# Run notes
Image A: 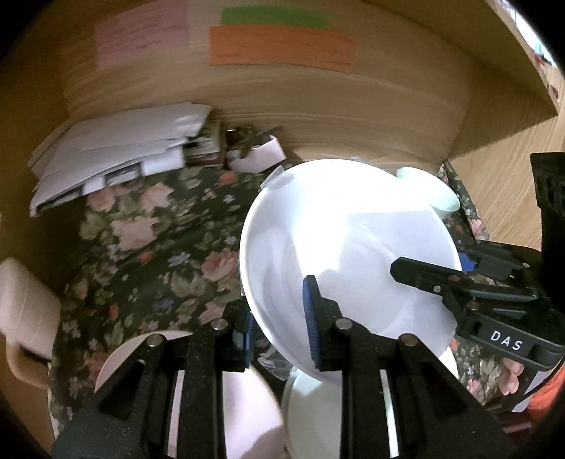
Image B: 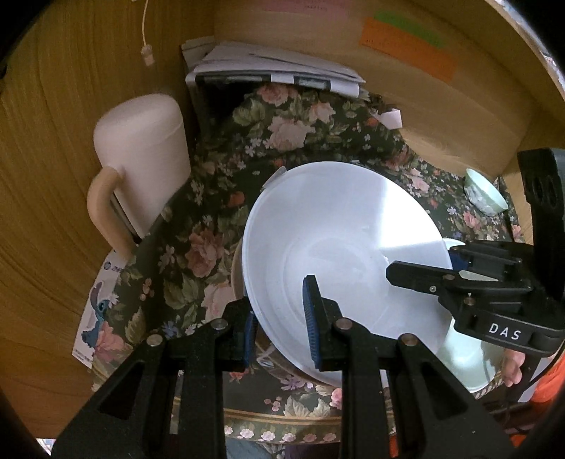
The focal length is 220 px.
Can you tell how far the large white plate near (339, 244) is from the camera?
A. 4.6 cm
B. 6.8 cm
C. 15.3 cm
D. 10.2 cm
C
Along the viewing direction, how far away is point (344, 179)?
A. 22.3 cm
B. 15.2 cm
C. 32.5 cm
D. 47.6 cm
B
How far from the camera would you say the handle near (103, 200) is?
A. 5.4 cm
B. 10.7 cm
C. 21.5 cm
B
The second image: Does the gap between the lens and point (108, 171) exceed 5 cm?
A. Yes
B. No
A
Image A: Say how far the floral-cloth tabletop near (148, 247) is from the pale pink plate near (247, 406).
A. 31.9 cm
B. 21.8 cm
B
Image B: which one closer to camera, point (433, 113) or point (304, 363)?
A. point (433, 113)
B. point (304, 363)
B
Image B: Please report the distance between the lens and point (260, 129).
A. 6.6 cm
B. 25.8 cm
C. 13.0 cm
B
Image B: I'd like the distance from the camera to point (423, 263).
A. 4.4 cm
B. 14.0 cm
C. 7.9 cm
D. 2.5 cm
B
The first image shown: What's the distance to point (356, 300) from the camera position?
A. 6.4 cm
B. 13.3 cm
B
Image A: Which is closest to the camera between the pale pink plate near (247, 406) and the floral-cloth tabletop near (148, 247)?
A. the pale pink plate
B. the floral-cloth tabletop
A
